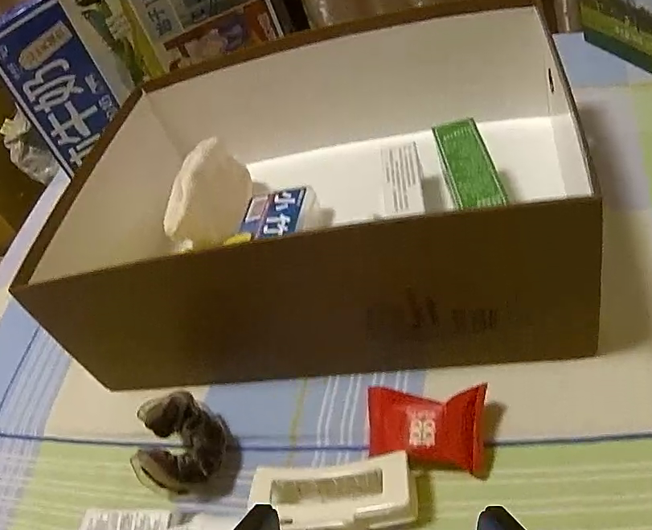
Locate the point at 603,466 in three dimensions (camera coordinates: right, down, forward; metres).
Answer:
(0.140, 0.098, 0.267)

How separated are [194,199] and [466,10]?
9.63 inches

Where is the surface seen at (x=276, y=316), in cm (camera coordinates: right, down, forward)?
(-2.7, 2.8, 32.5)

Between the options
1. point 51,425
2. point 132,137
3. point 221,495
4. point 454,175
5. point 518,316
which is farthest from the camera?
point 132,137

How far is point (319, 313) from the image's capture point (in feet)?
1.043

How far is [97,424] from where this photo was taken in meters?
0.406

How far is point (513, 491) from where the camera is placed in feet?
0.904

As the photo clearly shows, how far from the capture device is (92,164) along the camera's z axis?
0.441m

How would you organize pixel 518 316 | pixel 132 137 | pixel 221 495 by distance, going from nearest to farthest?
pixel 518 316
pixel 221 495
pixel 132 137

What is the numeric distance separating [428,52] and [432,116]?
0.062 metres

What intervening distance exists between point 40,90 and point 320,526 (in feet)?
1.676

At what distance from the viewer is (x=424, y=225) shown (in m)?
0.260

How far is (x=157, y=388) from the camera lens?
405 millimetres

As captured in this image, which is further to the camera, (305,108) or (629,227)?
(305,108)

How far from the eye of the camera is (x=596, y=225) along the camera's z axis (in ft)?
0.796

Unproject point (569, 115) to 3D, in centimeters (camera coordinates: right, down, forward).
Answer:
(13.3, -8.8, 31.2)

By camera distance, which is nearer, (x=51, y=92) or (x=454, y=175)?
(x=454, y=175)

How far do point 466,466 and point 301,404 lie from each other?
114mm

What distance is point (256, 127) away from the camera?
52.9 centimetres

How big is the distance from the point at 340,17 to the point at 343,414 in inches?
53.52

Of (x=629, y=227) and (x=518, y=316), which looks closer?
(x=518, y=316)

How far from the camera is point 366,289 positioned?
11.70 inches

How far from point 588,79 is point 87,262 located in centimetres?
45.5
